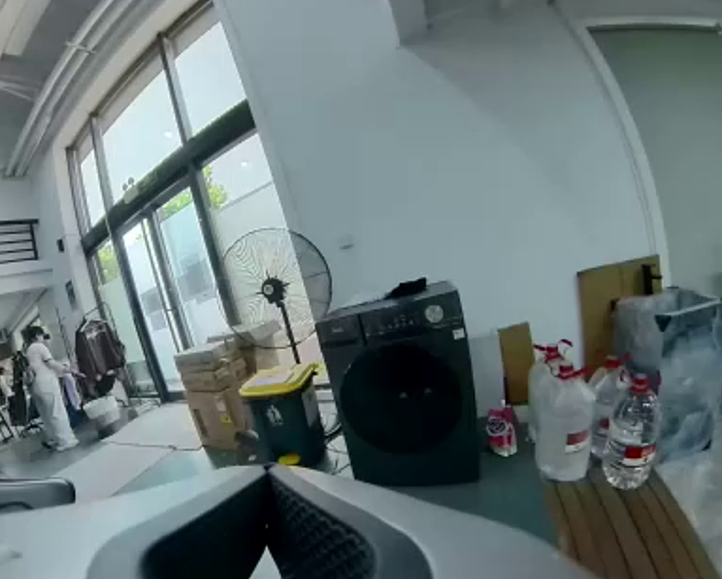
**For this image, determine the depth of the surface at [477, 391]. Answer in a sentence.**
Seen from the camera, the surface at [477, 391] lies at a depth of 1.68 m.

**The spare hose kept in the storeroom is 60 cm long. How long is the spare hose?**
The spare hose is 60 cm long.

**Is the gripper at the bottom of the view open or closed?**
The gripper looks closed, with its tips touching.

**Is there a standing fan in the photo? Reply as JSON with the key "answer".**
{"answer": "yes"}

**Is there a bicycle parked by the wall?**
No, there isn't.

**What's the depth of the washing machine at [408, 387] in this frame? Tell me briefly.**
The washing machine at [408, 387] sits 1.16 m from the camera.

